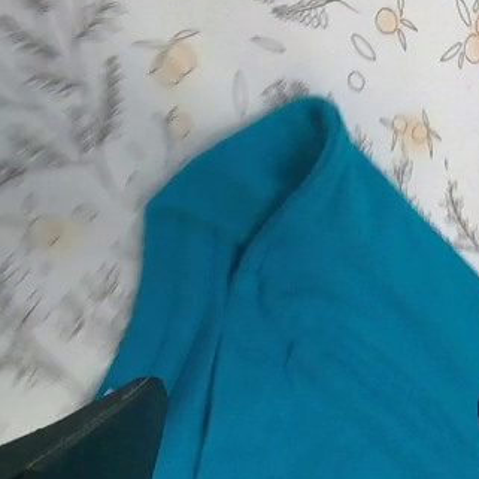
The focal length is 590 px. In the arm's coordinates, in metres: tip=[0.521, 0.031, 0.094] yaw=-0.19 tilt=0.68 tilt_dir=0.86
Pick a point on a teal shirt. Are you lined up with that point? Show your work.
Teal shirt: pixel (321, 454)
Going straight down, the gripper lands at: (245, 316)
Error right in the image ≈ 0.031 m
Error up in the image ≈ -0.063 m
Image right, in the arm's axes = (cos(yaw), sin(yaw)) = (cos(-0.19), sin(-0.19)) = (0.982, -0.189)
Image up, in the arm's axes = (-sin(yaw), cos(yaw)) = (0.189, 0.982)
Move = error right × image right + error up × image up = 0.031 × (0.982, -0.189) + (-0.063) × (0.189, 0.982) = (0.019, -0.068) m
Goal = tip + move = (0.521, 0.031) + (0.019, -0.068) = (0.540, -0.037) m
Distance to move = √(0.019² + (-0.068)²) = 0.071 m
Lined up (within 0.02 m)? 0.071 ≥ 0.02, so no
